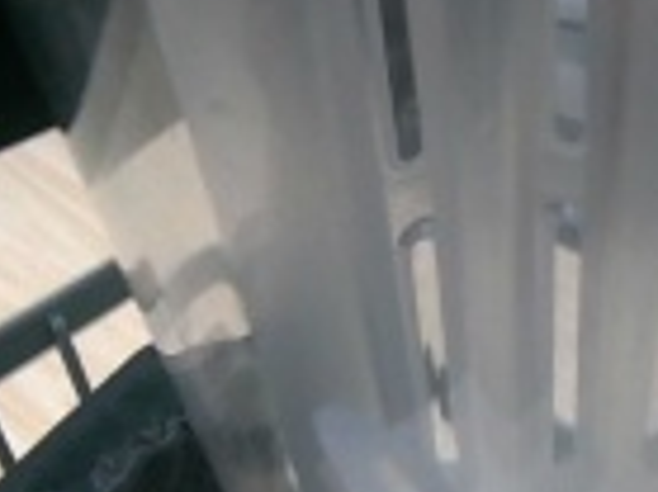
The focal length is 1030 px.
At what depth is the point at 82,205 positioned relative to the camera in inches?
17.87

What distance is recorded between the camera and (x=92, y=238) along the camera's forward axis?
0.433m

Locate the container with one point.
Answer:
[622, 210]

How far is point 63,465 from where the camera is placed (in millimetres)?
75

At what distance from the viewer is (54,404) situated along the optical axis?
0.354m

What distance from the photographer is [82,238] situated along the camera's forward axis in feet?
1.421
